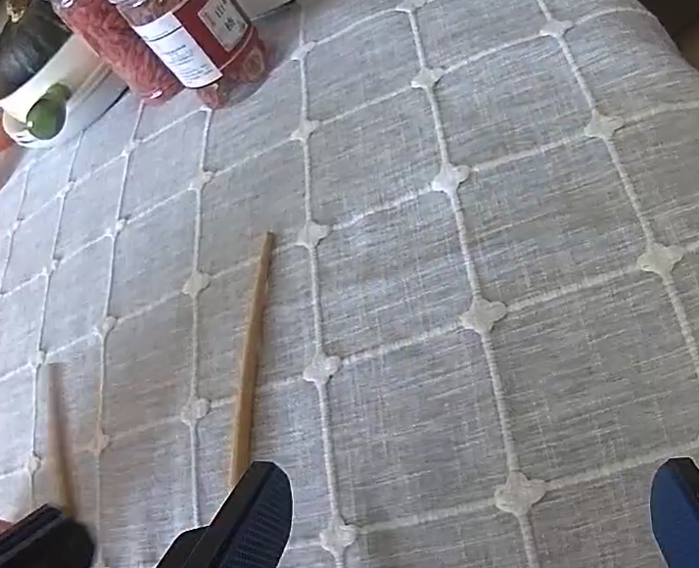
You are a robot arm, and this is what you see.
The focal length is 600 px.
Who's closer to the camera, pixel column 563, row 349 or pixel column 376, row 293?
pixel column 563, row 349
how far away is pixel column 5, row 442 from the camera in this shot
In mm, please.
346 millimeters
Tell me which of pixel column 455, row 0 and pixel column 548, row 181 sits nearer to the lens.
pixel column 548, row 181
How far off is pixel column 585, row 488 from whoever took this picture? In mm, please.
177 millimeters
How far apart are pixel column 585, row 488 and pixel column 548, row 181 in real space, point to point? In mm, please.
124 millimeters
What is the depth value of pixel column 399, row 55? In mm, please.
315 millimeters
